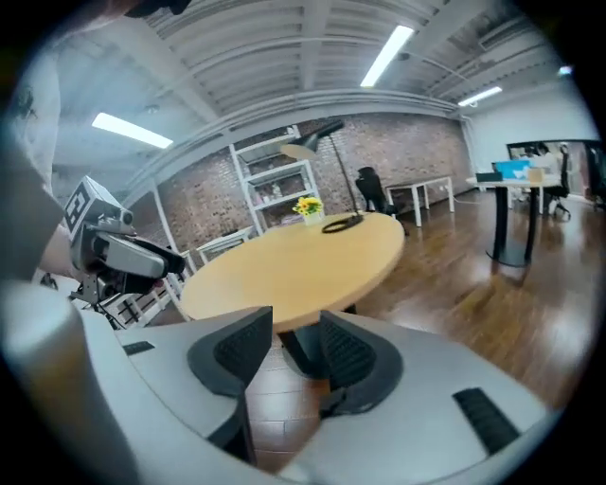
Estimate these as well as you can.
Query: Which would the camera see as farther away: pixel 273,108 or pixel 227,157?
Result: Pixel 227,157
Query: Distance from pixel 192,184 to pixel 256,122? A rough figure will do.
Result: Approximately 190 cm
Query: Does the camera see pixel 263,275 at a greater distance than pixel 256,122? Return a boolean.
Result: False
